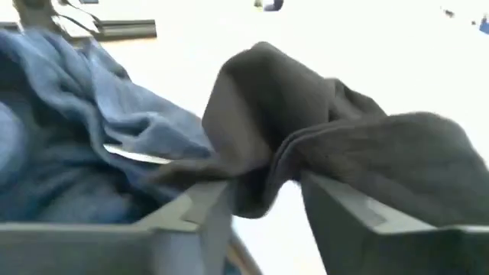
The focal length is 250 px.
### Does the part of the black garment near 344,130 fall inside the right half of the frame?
yes

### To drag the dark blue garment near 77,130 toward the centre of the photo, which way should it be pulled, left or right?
right

